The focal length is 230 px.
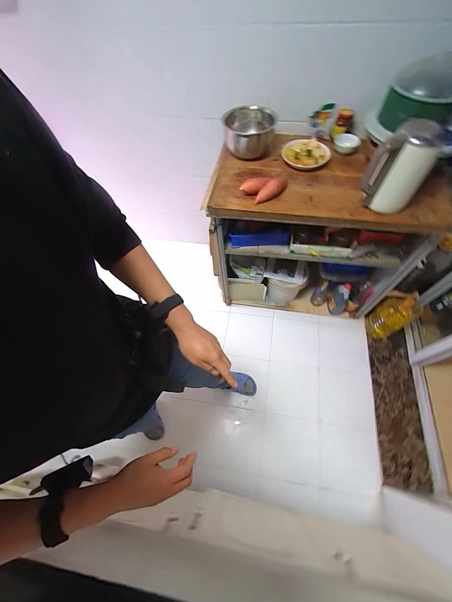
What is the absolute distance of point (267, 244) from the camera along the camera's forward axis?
116.6 centimetres

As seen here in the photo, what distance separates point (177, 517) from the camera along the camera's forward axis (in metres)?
0.70

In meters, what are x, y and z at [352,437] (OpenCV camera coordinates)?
(0.658, 0.710, 1.171)

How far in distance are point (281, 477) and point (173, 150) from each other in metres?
1.85

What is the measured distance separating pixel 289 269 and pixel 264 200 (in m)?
0.60

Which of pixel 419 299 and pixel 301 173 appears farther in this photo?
pixel 419 299

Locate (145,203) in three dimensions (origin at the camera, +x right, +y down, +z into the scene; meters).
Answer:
(-0.597, -0.721, 1.789)

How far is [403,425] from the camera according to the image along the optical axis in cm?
118.9

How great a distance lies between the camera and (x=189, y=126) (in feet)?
3.84

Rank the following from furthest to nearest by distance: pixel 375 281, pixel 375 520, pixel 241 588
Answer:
pixel 375 281 > pixel 375 520 > pixel 241 588

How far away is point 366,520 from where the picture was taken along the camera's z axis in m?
0.95

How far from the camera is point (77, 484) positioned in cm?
37.5

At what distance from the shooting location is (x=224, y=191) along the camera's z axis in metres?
0.97

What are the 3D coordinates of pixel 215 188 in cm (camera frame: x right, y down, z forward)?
(-4.4, -45.8, 98.6)

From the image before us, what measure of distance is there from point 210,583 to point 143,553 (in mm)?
155

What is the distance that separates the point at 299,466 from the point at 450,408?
894 millimetres

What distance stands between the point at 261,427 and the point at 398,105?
1477 mm

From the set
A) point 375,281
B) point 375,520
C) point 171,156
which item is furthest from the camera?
point 171,156

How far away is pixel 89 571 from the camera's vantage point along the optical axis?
1.548 ft

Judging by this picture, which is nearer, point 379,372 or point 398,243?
point 398,243

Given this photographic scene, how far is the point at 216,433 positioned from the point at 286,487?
0.42 meters

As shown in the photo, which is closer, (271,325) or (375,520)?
(375,520)

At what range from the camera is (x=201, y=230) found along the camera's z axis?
181.2 cm
